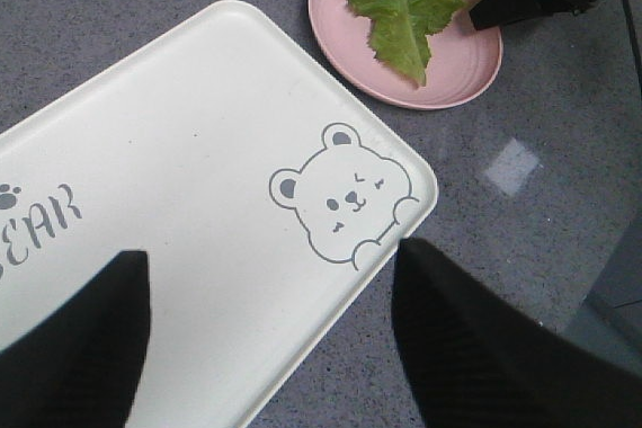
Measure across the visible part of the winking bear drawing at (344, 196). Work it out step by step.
Real span ~ 8.7 cm
Endpoints: (307, 161), (385, 234)
Span in the image = sqrt((385 - 307)**2 + (234 - 161)**2) = 107 px
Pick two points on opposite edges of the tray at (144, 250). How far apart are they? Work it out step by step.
Real span ~ 26.8 cm
Endpoints: (11, 129), (285, 379)
Span in the image = sqrt((285 - 11)**2 + (379 - 129)**2) = 371 px
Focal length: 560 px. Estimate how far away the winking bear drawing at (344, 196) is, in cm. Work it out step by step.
Distance = focal length * real span / span in the image = 560 * 8.7 / 107 = 45.5 cm
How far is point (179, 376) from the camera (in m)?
0.372
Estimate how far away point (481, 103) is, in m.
0.547
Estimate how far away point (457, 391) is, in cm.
8.6
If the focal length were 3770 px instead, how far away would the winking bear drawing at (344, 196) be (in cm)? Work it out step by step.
Distance = focal length * real span / span in the image = 3770 * 8.7 / 107 = 306.5 cm
